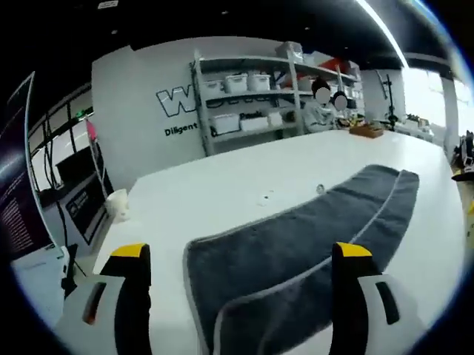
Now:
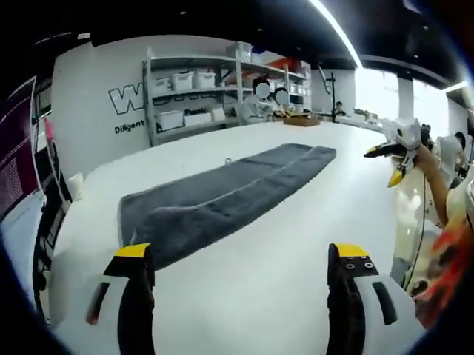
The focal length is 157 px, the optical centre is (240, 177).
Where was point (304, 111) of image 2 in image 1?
[358, 116]
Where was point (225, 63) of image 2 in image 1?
[278, 64]
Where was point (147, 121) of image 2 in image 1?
[200, 124]
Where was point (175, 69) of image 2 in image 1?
[226, 71]
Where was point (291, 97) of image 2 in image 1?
[347, 101]
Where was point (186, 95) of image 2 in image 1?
[240, 97]
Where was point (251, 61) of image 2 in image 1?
[304, 62]
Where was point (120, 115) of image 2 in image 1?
[170, 117]
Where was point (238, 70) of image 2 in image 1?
[292, 72]
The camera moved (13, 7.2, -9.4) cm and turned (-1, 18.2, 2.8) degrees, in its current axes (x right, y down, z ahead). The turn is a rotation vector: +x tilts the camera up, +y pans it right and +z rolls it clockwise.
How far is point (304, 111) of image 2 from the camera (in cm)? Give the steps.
Same point in image 1: (358, 116)
Lens distortion: too large to triangulate
Depth by eye ~ 405.5 cm
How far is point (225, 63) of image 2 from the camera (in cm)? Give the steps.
Same point in image 1: (278, 64)
Lens distortion: too large to triangulate
Depth by eye ~ 228.7 cm
